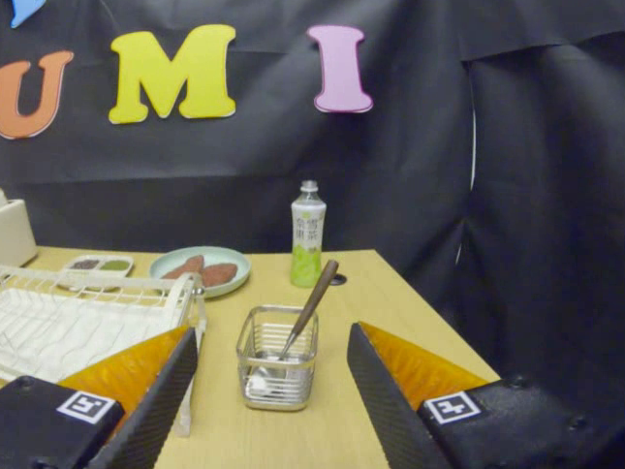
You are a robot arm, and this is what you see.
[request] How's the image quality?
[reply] Evenly lit but slightly soft.
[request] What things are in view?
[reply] A drink bottle, a wire basket holding a dark-handled utensil, a white rack, a pale plate with brown food, a small divided dish, colorful letters and gripper fingers.
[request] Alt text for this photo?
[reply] A gripper reaches over a light wooden table set with kitchen items in front of a black cloth backdrop.
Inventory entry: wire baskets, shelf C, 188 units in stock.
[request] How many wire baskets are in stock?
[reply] There are 188 units of wire baskets in stock.
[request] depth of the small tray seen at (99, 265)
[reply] Approximately 22.0 inches
